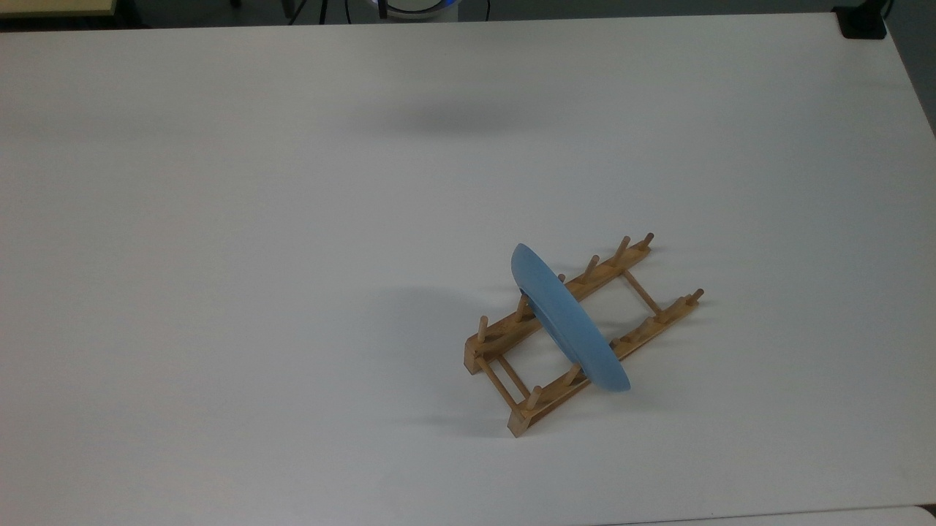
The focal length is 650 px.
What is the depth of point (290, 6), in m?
0.637
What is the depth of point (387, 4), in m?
0.635
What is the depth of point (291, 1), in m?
0.641
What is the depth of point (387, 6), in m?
0.639
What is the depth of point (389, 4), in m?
0.636
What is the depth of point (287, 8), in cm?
63.3
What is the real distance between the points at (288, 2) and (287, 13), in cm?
1.3
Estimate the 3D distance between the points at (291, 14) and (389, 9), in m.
0.097
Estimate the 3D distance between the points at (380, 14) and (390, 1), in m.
0.016
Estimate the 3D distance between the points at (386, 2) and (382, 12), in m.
0.011
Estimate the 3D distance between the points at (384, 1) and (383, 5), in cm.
0.5
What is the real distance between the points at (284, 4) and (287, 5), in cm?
0.3
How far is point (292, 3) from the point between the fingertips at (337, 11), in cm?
4.4
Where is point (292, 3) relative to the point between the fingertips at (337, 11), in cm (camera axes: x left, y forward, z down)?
4.3, -1.0, -0.4
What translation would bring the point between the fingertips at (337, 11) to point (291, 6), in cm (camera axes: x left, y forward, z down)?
4.3, -0.9, -0.1
